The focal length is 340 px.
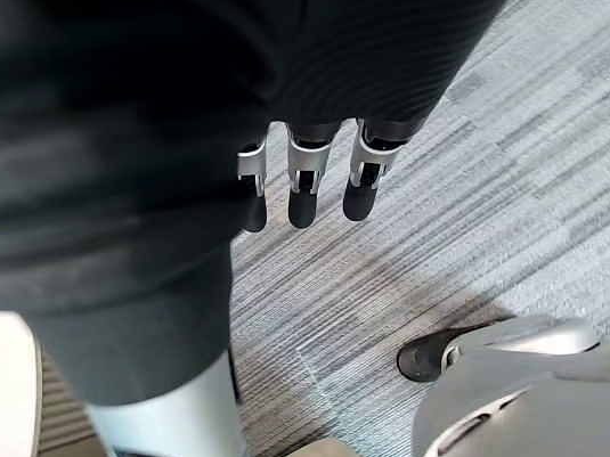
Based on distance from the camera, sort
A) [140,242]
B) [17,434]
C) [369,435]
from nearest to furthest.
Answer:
[140,242], [17,434], [369,435]

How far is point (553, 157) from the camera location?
52.8cm

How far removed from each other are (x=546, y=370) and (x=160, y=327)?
23.6cm

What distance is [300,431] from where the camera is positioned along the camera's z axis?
524mm

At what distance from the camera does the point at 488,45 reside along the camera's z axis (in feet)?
1.881

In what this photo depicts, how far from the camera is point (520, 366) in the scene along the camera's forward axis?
0.746ft

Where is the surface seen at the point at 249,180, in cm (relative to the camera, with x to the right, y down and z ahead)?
(-2.3, -1.9, 14.0)

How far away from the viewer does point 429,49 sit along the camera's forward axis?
0.074 m

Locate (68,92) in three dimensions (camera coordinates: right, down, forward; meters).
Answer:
(-0.029, -0.017, 0.041)

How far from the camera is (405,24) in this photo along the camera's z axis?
0.067 meters

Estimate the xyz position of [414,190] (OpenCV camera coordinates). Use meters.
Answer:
(0.169, -0.057, 0.557)

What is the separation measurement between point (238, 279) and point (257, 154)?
48.2 cm

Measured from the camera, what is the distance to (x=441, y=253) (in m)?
0.533

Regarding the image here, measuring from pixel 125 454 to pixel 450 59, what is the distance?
107 mm

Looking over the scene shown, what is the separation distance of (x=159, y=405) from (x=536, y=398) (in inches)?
8.30

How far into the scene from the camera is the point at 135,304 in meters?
0.055

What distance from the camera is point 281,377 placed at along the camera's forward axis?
545mm

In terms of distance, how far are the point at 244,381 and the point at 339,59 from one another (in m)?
0.574

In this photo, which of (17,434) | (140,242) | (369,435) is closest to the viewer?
(140,242)

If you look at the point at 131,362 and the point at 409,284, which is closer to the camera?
the point at 131,362

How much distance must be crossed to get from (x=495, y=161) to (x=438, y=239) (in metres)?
0.141

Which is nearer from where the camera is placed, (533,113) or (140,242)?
(140,242)

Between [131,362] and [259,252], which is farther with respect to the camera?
[259,252]
